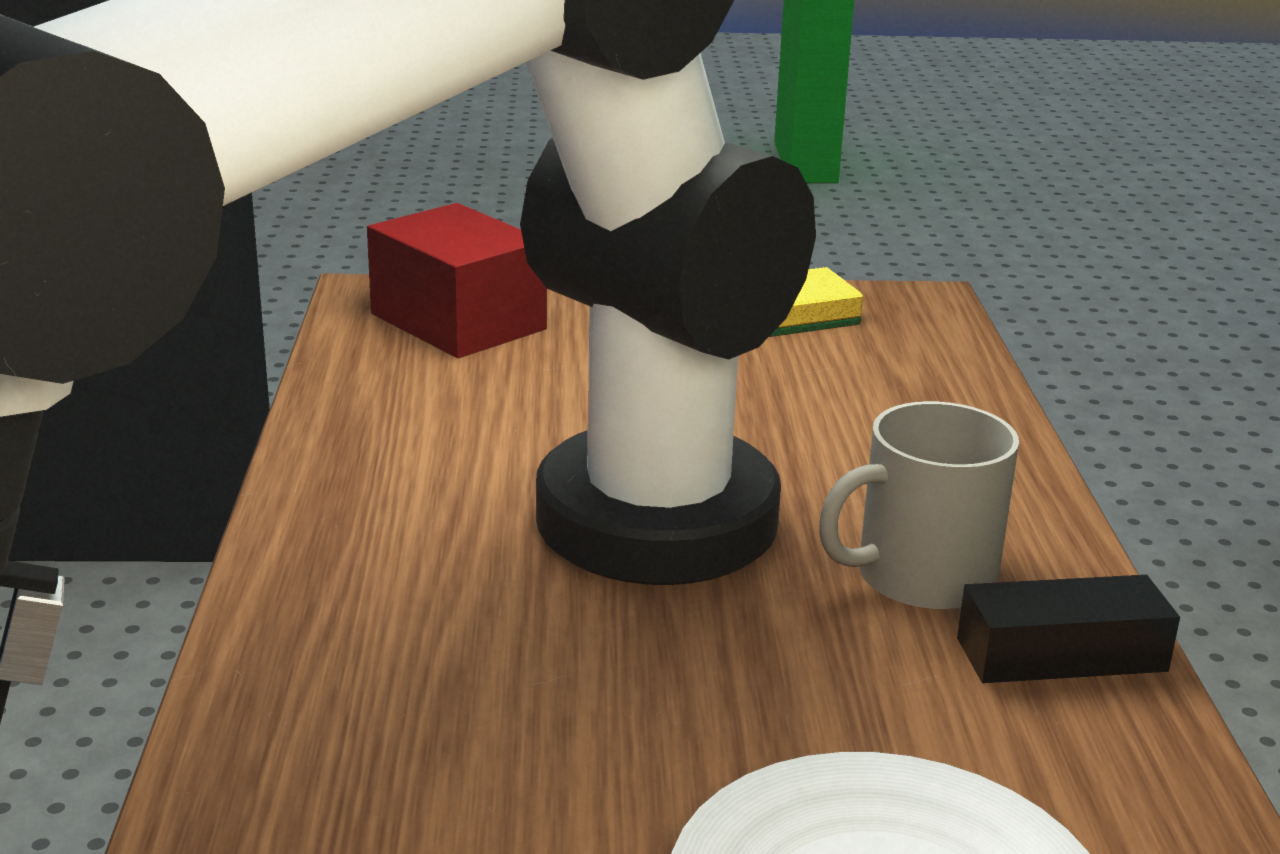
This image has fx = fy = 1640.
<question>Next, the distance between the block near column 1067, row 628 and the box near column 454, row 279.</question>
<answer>Approx. 51.2 centimetres.</answer>
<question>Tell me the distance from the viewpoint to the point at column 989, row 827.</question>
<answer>Approx. 72.0 centimetres.</answer>
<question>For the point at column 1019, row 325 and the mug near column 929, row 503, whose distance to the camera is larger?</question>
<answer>The point at column 1019, row 325.</answer>
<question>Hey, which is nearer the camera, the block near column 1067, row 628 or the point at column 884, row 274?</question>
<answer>The block near column 1067, row 628.</answer>
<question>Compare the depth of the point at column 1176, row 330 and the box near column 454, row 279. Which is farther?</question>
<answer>The point at column 1176, row 330.</answer>
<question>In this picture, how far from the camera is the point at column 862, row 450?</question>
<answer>Approx. 106.4 centimetres.</answer>
